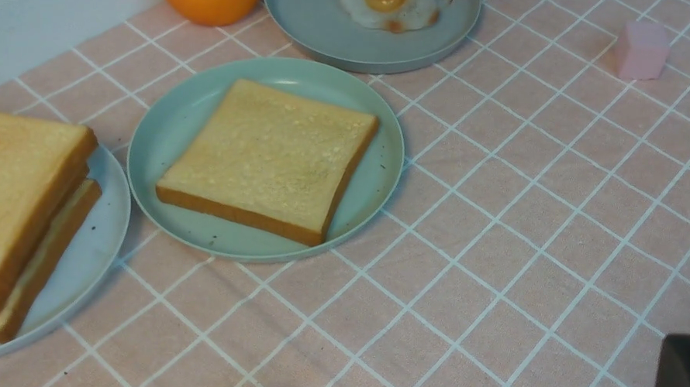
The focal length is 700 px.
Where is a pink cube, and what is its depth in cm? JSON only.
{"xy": [642, 42], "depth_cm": 57.7}
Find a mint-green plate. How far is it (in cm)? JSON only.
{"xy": [174, 121], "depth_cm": 52.0}
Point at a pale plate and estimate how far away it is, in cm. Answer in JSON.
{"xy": [363, 49], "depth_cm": 59.0}
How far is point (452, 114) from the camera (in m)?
0.56
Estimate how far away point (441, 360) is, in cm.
43.2
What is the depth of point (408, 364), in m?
0.43
